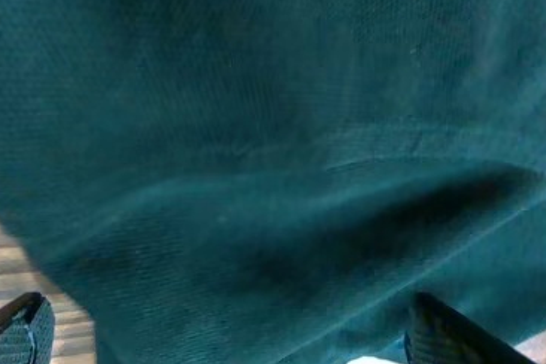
- Distance and direction, both horizontal and vertical, from the gripper's aim to the dark cloth near [262, 132]? Use a full sentence.
- The horizontal and vertical correction to target the dark cloth near [262, 132] is 0.6 cm right and 3.7 cm up.
